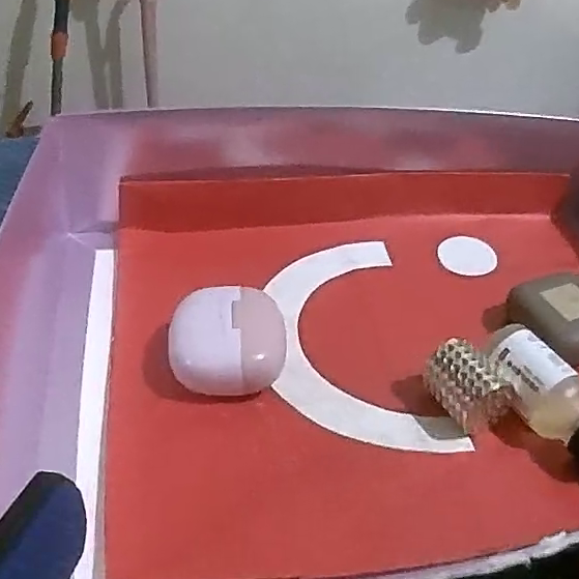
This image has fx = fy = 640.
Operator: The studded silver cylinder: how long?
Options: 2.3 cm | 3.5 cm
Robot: 3.5 cm
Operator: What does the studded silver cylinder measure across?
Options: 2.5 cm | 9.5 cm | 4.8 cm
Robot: 2.5 cm
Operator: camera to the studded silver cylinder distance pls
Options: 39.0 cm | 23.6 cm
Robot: 23.6 cm
